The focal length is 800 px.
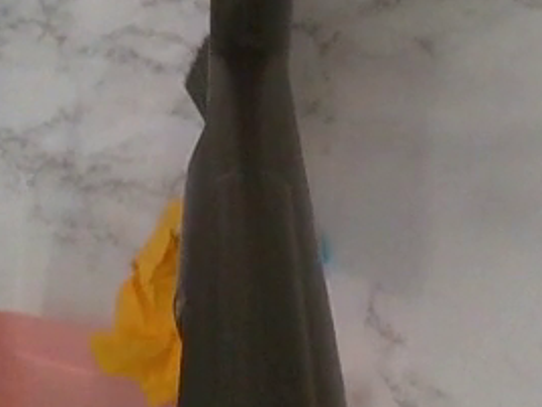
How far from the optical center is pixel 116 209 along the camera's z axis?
0.975ft

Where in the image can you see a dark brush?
[253,205]

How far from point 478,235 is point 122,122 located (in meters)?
0.14

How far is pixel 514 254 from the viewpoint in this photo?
0.725 ft

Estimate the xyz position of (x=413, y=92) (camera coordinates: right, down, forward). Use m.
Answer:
(0.043, -0.034, 0.242)

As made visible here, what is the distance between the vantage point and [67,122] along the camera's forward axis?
31.5cm

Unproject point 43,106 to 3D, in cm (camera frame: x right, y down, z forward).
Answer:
(-9.3, -4.0, 32.3)

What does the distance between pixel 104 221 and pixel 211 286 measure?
20.2 cm

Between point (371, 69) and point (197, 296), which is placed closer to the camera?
point (197, 296)

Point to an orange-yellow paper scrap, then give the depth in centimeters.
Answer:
[142,314], 27.7 centimeters

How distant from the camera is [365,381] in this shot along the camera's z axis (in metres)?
0.24

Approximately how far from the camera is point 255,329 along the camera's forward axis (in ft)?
0.32

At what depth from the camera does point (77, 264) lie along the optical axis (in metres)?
0.30

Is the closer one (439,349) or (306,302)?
(306,302)

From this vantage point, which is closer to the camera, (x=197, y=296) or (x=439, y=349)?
(x=197, y=296)

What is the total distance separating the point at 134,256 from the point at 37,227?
2.06 inches

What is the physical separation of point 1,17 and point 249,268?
278 millimetres

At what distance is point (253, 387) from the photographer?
0.290 feet

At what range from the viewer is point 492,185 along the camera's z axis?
0.23 metres
